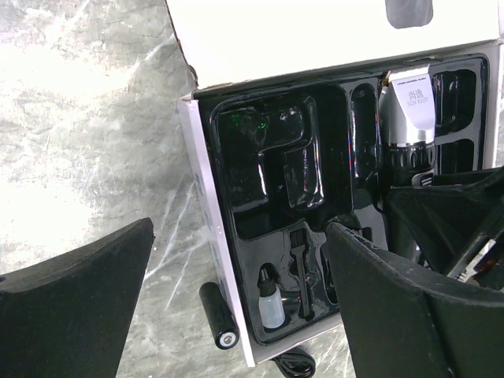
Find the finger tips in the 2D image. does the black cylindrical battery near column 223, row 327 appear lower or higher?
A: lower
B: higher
A
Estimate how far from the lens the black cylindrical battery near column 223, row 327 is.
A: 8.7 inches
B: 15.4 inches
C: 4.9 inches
A
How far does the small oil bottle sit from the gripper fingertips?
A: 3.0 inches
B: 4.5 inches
B
